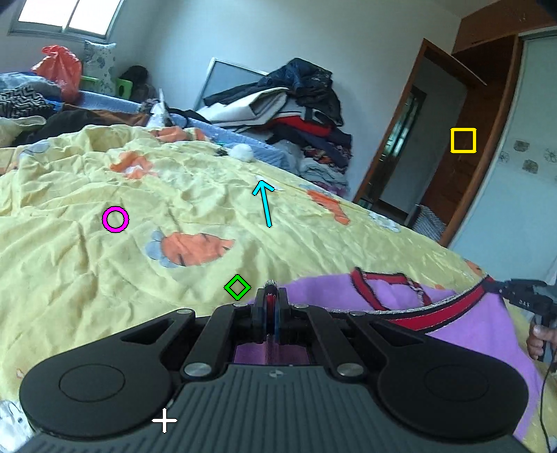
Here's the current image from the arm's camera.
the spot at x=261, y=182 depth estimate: 51.6cm
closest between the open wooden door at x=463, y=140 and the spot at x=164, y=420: the spot at x=164, y=420
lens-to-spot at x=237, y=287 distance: 22.6cm
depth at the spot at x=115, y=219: 22.9cm
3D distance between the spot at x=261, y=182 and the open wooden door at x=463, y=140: 262.0cm
